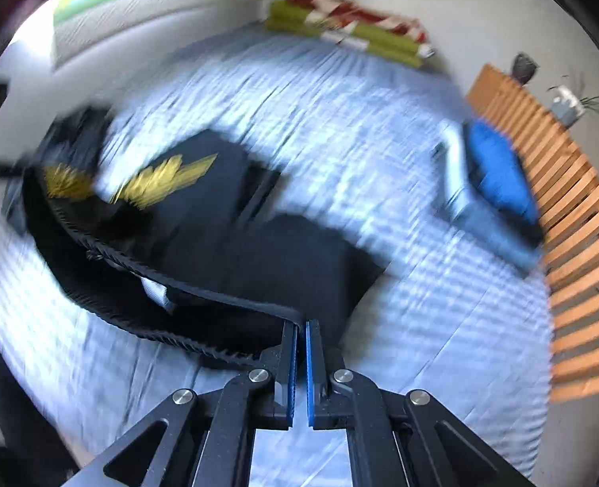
> Which is at a greater distance from the camera, the point at (285, 92) or the point at (396, 290)?
That's the point at (285, 92).
> What's the camera depth reading for the pants at (292, 258)? (Unit: cm)
The pants at (292, 258) sits about 26.4 centimetres away.
> Which one is more distant from the lens: the point at (329, 241) or the point at (172, 162)?
It's the point at (172, 162).
> Determine the distance from the pants at (292, 258) to the point at (172, 162). (Unit: cm)
23.7 centimetres
> Depth-wise, which is further back, the point at (367, 309) or the point at (401, 256)?
The point at (401, 256) lies farther out.
> What depth does the camera see the point at (340, 447) at? (Unit: cm)
The point at (340, 447) sits about 17.4 centimetres away.
> What is the direct line distance between the point at (340, 447) and the point at (329, 241)? (Unit: cm)
Approximately 22.2 centimetres.
> Checking: how far is the point at (367, 309) from the point at (401, 256)? (Unit: cm)
9.0 centimetres
